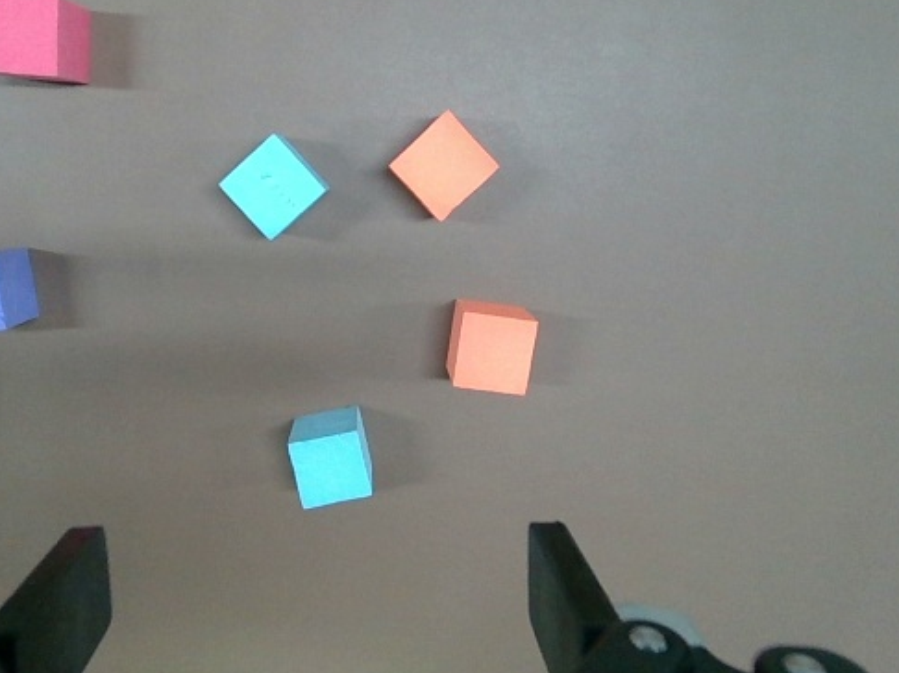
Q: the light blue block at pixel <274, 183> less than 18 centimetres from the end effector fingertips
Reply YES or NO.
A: NO
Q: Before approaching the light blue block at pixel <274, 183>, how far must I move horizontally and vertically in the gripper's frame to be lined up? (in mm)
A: 55 millimetres left, 84 millimetres up
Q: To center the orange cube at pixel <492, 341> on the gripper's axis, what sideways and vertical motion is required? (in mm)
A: 114 millimetres right, 39 millimetres down
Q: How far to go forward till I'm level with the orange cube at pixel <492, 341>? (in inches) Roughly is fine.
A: ~16 inches
